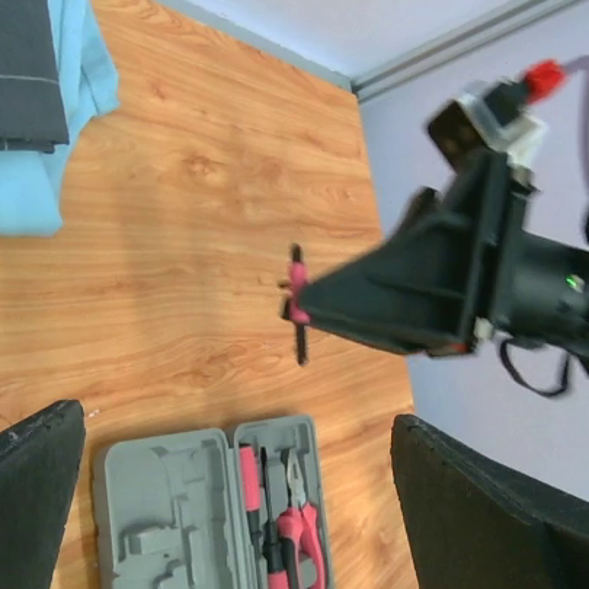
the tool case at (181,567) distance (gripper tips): 30.7 centimetres
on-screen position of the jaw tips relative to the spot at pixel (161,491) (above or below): above
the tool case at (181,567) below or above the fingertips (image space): below
